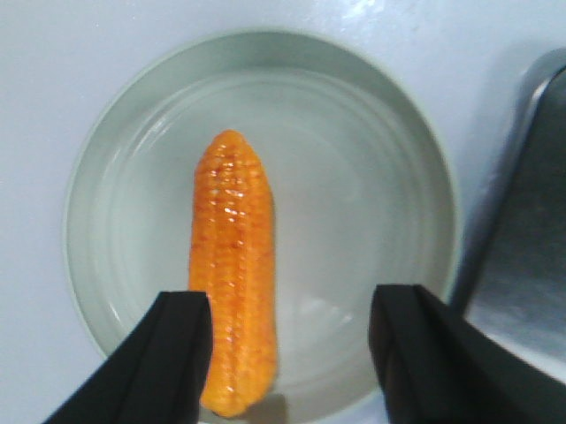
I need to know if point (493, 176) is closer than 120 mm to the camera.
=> No.
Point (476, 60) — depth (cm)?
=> Approx. 21.4 cm.
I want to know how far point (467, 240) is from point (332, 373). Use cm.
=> Approx. 9.1 cm.
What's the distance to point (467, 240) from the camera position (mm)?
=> Approx. 190 mm.
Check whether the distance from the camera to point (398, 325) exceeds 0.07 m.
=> Yes.
